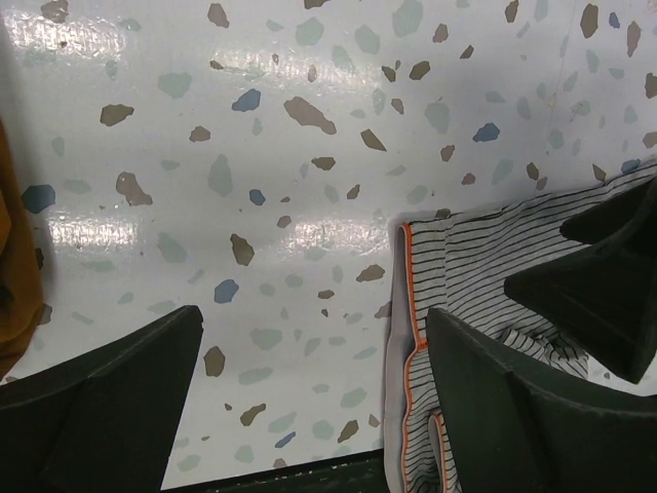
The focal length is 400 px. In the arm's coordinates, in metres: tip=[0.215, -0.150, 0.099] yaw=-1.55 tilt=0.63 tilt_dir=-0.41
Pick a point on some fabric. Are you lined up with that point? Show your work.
Fabric: pixel (22, 297)
Where the gripper would land if lowered straight down: (273, 251)
Error right in the picture ≈ -0.117 m
Error up in the picture ≈ -0.007 m
Picture right, in the arm's axes = (cos(yaw), sin(yaw)) = (cos(-1.55), sin(-1.55)) = (0.021, -1.000)
Picture up, in the arm's axes = (-sin(yaw), cos(yaw)) = (1.000, 0.021)
Move = error right × picture right + error up × picture up = -0.117 × (0.021, -1.000) + (-0.007) × (1.000, 0.021) = (-0.009, 0.117) m
Goal = tip + move = (0.215, -0.150) + (-0.009, 0.117) = (0.206, -0.033) m
Distance to move = √((-0.009)² + 0.117²) = 0.117 m
Lined up (within 0.02 m)? 0.117 ≥ 0.02, so no
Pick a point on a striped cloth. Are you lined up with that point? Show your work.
Striped cloth: pixel (455, 261)
Where the gripper would land if lowered straight down: (273, 251)
Error right in the picture ≈ 0.123 m
Error up in the picture ≈ -0.017 m
Picture right, in the arm's axes = (cos(yaw), sin(yaw)) = (cos(-1.55), sin(-1.55)) = (0.021, -1.000)
Picture up, in the arm's axes = (-sin(yaw), cos(yaw)) = (1.000, 0.021)
Move = error right × picture right + error up × picture up = 0.123 × (0.021, -1.000) + (-0.017) × (1.000, 0.021) = (-0.014, -0.123) m
Goal = tip + move = (0.215, -0.150) + (-0.014, -0.123) = (0.201, -0.273) m
Distance to move = √((-0.014)² + (-0.123)²) = 0.124 m
Lined up (within 0.02 m)? 0.124 ≥ 0.02, so no
